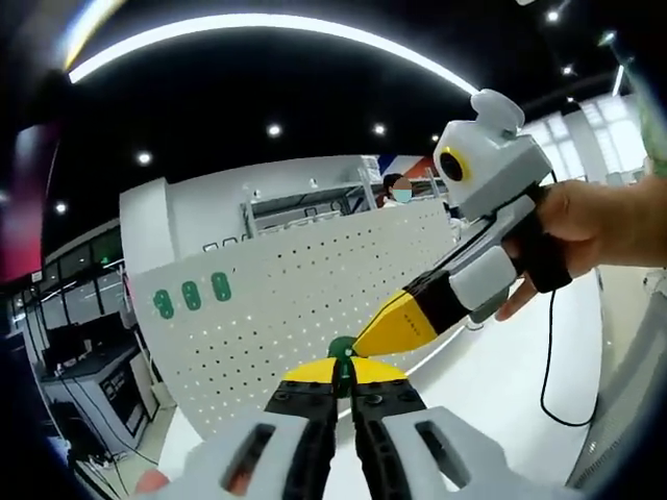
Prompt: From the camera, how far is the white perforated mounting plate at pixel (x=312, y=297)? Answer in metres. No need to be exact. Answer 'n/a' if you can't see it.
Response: 0.36

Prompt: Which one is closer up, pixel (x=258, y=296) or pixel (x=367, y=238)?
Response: pixel (x=258, y=296)

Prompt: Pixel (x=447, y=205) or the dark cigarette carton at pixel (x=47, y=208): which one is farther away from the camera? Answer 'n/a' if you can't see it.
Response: n/a

